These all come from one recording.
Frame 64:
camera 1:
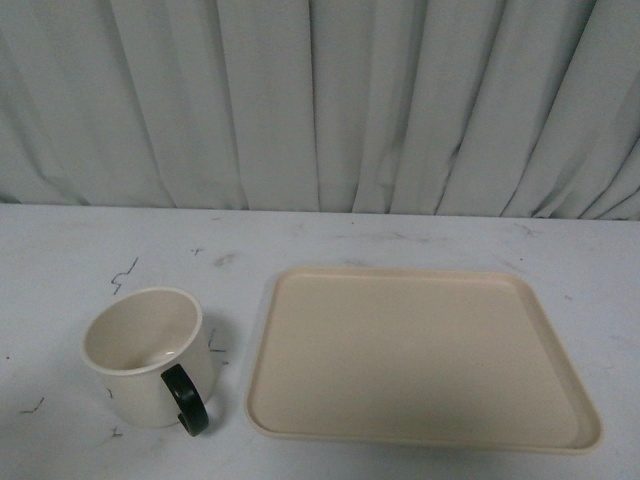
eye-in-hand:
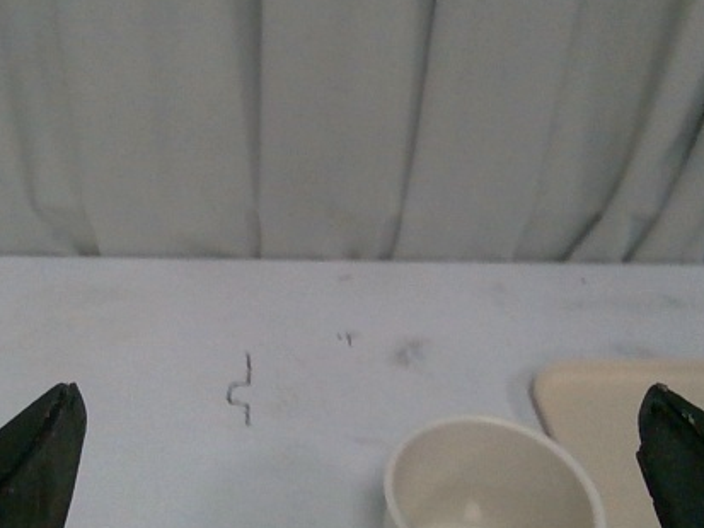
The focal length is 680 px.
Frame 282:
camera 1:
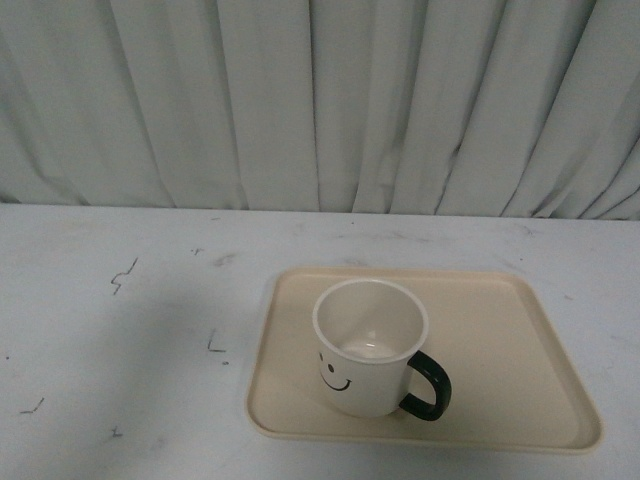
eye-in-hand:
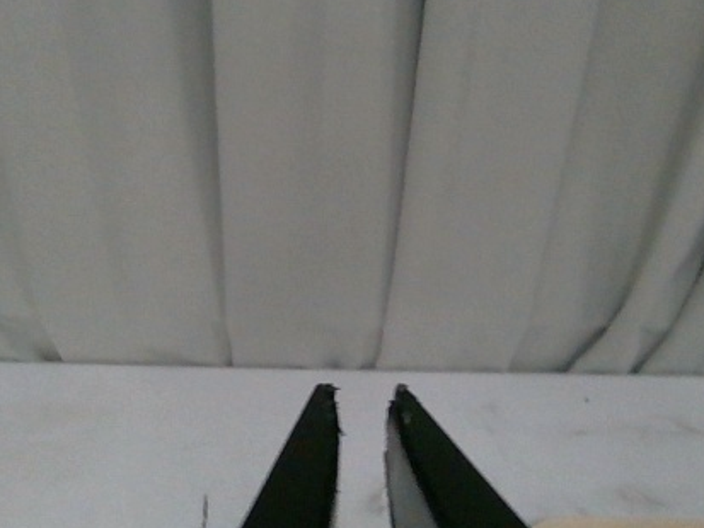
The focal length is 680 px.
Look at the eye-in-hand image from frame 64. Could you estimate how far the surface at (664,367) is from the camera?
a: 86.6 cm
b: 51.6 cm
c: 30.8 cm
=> b: 51.6 cm
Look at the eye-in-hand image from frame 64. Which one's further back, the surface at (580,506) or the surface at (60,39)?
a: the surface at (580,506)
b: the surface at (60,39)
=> b: the surface at (60,39)
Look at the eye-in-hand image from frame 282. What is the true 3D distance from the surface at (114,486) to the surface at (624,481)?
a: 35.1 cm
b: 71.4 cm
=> a: 35.1 cm
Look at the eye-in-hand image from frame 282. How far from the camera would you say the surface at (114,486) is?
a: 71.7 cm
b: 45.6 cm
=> b: 45.6 cm
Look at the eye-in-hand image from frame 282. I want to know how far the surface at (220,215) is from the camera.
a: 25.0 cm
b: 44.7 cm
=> b: 44.7 cm
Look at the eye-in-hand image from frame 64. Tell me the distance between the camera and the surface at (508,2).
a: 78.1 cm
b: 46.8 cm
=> b: 46.8 cm
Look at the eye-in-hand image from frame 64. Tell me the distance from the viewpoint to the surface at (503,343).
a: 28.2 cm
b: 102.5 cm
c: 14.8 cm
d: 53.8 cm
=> d: 53.8 cm
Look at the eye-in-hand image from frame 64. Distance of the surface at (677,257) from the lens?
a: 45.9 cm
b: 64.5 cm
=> b: 64.5 cm
